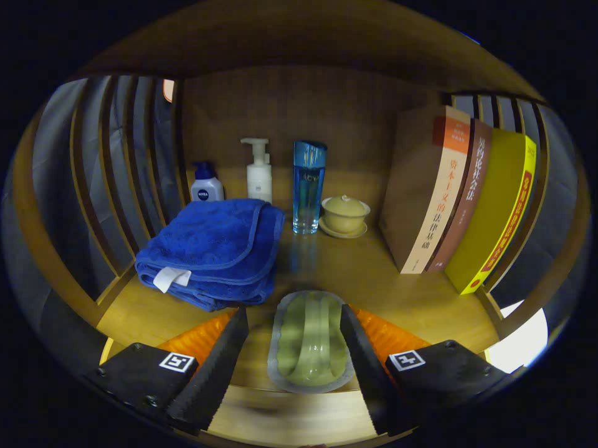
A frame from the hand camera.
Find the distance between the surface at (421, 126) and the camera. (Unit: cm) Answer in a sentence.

From where the picture was taken, the surface at (421, 126) is about 22.2 cm away.

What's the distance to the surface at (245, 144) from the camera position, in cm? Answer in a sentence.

The surface at (245, 144) appears at a camera distance of 35.4 cm.

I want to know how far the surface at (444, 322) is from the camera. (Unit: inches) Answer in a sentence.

Looking through the camera, the surface at (444, 322) is about 7.2 in away.

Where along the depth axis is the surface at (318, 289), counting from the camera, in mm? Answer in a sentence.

Measured from the camera, the surface at (318, 289) is 251 mm away.

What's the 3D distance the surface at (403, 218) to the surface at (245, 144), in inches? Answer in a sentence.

The straight-line distance between the surface at (403, 218) and the surface at (245, 144) is 12.6 in.

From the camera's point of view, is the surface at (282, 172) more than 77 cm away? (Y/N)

N

